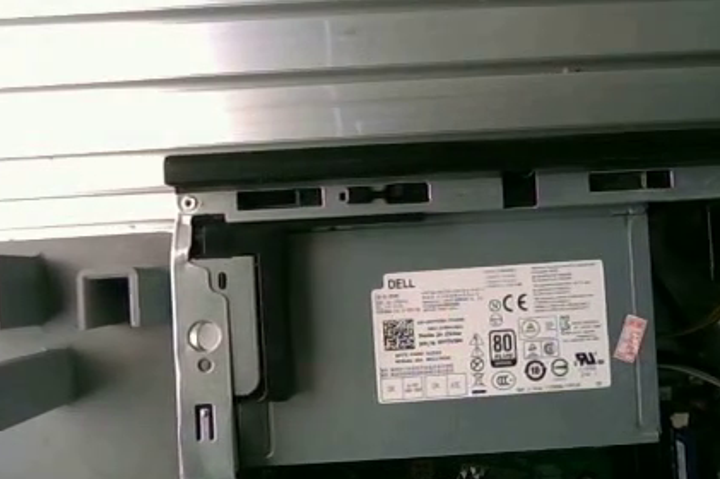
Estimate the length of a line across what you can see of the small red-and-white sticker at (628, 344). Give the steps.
Actual size ≈ 1.5 cm
Edges: (623, 361), (637, 317)
Apparent size = √((637 - 623)² + (361 - 317)²) = 46 px
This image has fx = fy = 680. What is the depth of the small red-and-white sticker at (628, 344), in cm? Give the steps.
Distance from the camera = focal length × actual size / apparent size = 680 × 1.5 / 46 = 22.2 cm
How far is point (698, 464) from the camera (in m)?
0.353
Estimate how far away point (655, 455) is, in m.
0.354
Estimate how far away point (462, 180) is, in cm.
21.5
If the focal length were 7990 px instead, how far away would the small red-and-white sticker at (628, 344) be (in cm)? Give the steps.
Distance from the camera = focal length × actual size / apparent size = 7990 × 1.5 / 46 = 260.5 cm
